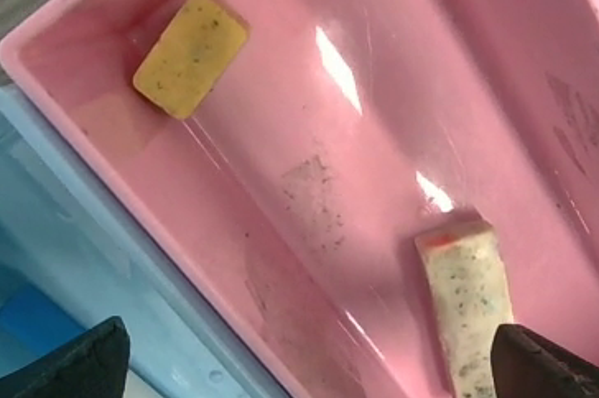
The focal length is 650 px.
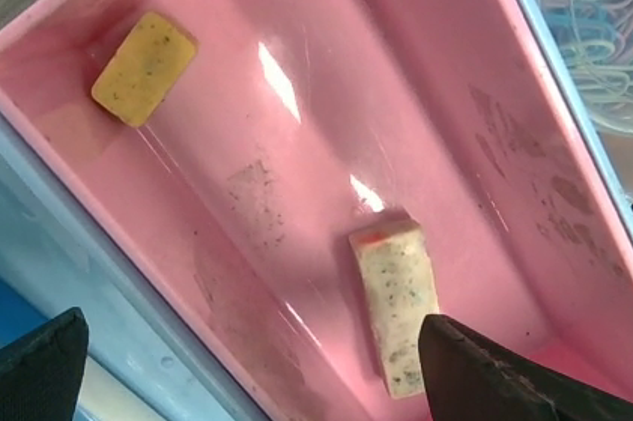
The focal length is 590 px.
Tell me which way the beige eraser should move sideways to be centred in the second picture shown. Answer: right
